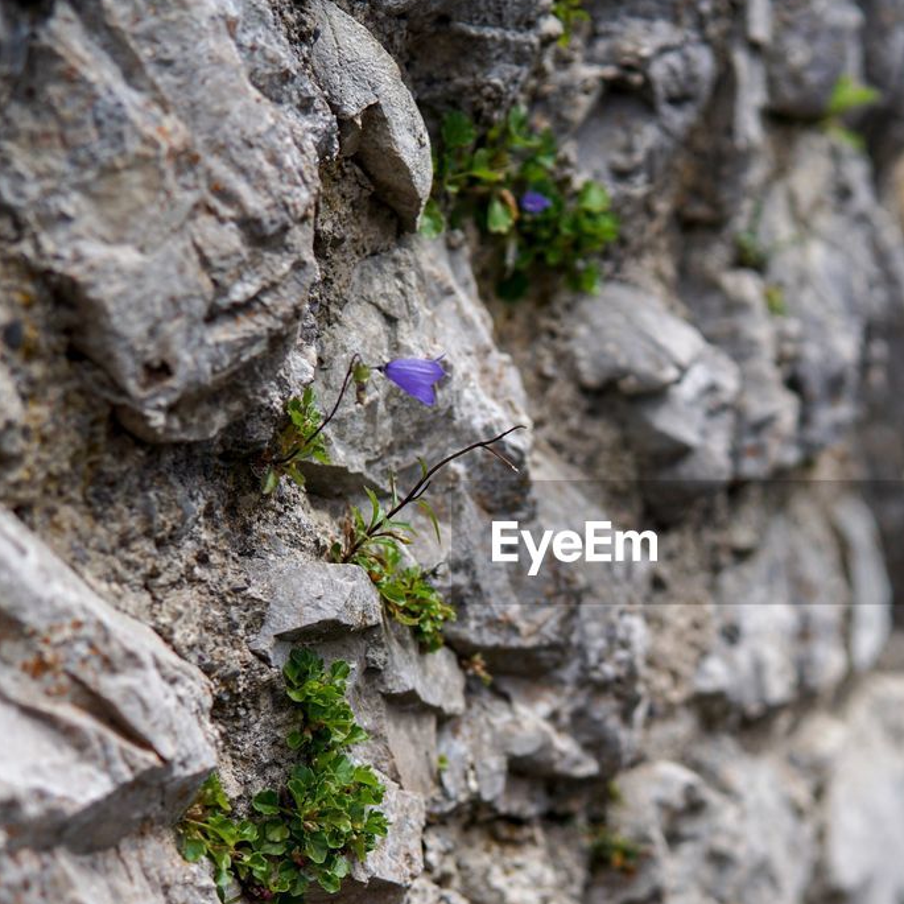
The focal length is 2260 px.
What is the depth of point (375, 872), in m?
0.74
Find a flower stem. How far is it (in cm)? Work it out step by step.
Pixel: (425, 486)
Opposite edges: (342, 556), (521, 425)
Apparent size = √((521 − 342)² + (556 − 425)²) = 222 px
Actual size ≈ 7.5 cm
Distance = focal length × actual size / apparent size = 2260 × 7.5 / 222 = 76.4 cm
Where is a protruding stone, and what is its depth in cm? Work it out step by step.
Pixel: (374, 110)
Opposite edges: (322, 0), (421, 213)
Apparent size = √((421 − 322)² + (213 − 0)²) = 235 px
Actual size ≈ 7.7 cm
Distance = focal length × actual size / apparent size = 2260 × 7.7 / 235 = 74.1 cm
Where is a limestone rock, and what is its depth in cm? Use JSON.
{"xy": [890, 814], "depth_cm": 109.4}
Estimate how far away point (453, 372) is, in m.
0.79
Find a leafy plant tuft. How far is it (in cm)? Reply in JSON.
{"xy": [293, 810], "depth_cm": 72.6}
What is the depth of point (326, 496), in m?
0.75
